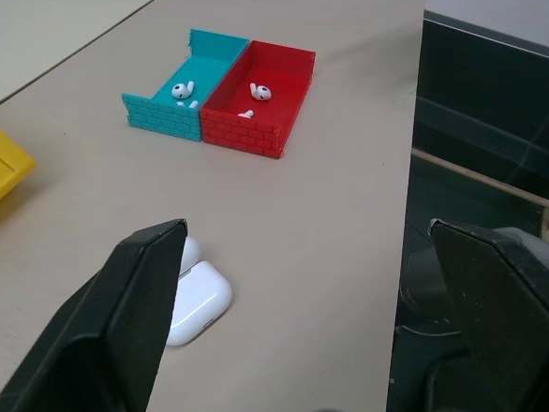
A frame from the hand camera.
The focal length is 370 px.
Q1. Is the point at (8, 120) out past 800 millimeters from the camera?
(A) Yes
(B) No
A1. (B) No

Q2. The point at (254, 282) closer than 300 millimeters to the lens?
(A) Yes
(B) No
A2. (A) Yes

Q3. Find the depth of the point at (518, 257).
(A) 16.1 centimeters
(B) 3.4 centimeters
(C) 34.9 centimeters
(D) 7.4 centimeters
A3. (D) 7.4 centimeters

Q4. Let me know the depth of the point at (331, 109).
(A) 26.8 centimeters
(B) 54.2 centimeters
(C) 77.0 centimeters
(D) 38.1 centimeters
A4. (D) 38.1 centimeters

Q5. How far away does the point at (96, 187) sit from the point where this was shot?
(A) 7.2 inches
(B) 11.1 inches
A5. (B) 11.1 inches

